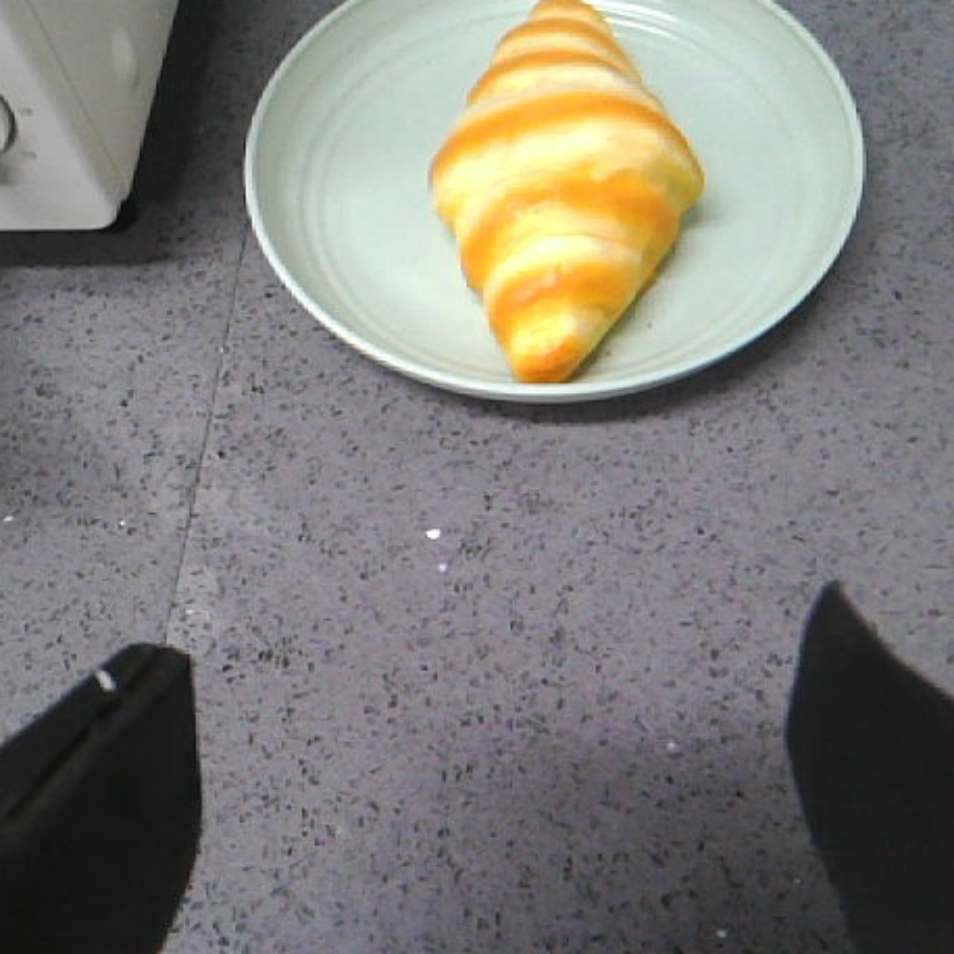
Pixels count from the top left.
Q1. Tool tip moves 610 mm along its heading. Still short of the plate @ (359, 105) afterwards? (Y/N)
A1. N

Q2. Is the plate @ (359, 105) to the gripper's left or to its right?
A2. Left

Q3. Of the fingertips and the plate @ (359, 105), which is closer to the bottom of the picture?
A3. The fingertips

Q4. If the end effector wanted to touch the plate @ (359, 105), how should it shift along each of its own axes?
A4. Left by 44 mm, up by 50 mm, forward by 291 mm

